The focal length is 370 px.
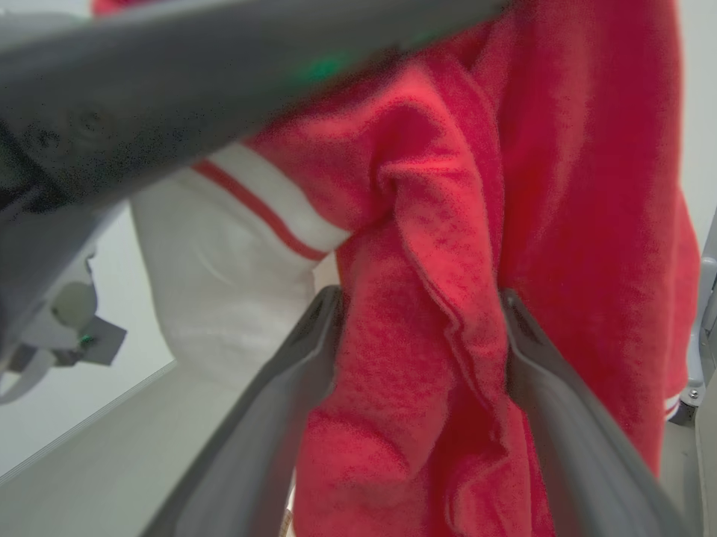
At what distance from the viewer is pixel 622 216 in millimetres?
80

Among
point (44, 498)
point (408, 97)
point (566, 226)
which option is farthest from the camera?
point (44, 498)

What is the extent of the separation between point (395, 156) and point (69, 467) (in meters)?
0.926

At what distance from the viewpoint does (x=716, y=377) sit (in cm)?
40.7

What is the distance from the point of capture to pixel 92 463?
71.9 centimetres

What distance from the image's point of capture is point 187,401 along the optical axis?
0.817 m

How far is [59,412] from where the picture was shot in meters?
0.714

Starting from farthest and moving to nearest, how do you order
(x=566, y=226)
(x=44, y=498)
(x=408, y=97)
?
(x=44, y=498) → (x=566, y=226) → (x=408, y=97)

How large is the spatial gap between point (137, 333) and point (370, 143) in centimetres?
85.4

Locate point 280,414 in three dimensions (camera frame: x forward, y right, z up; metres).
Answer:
(0.071, -0.015, -0.028)

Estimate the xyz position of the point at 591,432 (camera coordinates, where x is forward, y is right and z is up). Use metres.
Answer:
(0.059, 0.041, -0.029)

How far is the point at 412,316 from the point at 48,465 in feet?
3.060

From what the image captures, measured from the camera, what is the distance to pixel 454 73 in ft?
0.254

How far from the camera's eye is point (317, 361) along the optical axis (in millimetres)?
86

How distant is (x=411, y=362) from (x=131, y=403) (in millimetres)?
942

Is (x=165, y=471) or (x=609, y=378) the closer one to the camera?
(x=609, y=378)

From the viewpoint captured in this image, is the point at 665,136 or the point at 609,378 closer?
the point at 665,136

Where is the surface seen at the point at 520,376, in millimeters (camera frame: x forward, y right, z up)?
(79, 36, -24)

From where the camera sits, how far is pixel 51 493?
67.3 centimetres

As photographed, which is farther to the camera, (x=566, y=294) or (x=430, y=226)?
(x=566, y=294)

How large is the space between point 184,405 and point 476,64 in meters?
0.893

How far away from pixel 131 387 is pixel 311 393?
0.886m

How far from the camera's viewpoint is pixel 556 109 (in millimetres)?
82
